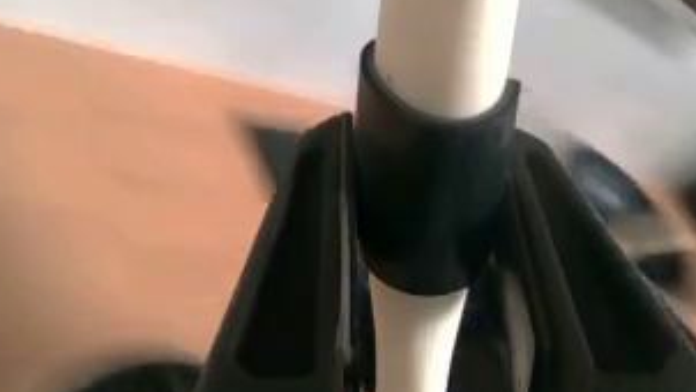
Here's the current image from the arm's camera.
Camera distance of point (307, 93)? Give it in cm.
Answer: 100.4 centimeters
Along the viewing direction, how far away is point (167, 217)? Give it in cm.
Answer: 67.4 centimeters
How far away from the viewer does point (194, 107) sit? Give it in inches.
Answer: 31.7 inches
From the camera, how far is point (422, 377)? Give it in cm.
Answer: 12.7 centimeters
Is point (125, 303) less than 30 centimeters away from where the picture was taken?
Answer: no
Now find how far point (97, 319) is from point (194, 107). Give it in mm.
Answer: 311 millimeters
